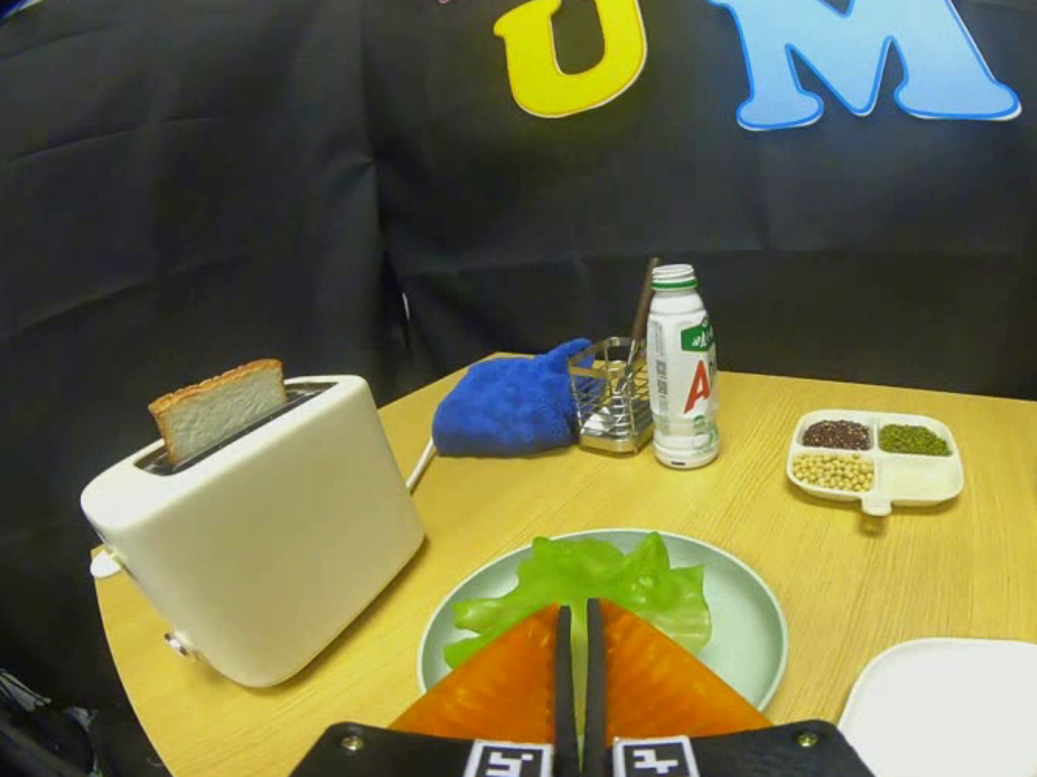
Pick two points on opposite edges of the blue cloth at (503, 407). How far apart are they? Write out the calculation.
True size ≈ 15.9 cm
Opposite edges: (431, 424), (570, 393)
Apparent size = √((570 − 431)² + (424 − 393)²) = 142 px
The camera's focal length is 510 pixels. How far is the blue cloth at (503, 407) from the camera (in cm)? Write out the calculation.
Distance from the camera = focal length × true size ÷ apparent size = 510 × 15.9 ÷ 142 = 57.1 cm
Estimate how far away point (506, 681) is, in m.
0.097
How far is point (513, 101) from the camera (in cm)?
70.5
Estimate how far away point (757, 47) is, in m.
0.455
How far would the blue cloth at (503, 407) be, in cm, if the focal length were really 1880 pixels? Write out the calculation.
Distance from the camera = focal length × true size ÷ apparent size = 1880 × 15.9 ÷ 142 = 210.5 cm
